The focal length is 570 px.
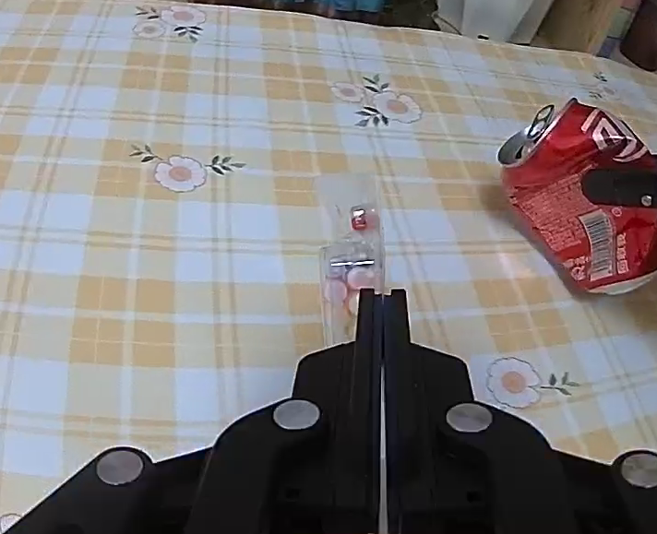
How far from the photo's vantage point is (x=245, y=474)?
7.4 cm

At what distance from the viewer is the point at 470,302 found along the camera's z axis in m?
0.310

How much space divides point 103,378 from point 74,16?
12.93 inches

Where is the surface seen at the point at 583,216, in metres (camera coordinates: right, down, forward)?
(0.135, -0.023, 0.279)

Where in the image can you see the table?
(14, 191)

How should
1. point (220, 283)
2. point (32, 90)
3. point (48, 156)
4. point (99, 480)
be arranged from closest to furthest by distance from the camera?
point (99, 480), point (220, 283), point (48, 156), point (32, 90)

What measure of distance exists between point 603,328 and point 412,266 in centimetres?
12.4

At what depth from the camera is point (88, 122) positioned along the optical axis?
1.111 ft

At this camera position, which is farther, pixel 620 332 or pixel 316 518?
pixel 620 332

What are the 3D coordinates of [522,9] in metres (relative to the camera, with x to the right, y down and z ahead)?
(0.211, -0.275, 0.545)

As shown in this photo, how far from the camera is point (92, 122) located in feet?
1.110

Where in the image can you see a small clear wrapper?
[355, 260]

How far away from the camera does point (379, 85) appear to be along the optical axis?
432 mm

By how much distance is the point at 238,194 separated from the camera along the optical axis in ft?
1.077

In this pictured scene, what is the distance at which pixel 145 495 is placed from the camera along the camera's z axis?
7.2cm

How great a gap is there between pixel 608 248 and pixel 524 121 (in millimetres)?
205

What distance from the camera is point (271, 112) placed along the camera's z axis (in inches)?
15.05

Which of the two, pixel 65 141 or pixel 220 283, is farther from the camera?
pixel 65 141

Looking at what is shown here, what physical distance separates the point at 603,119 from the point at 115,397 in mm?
263
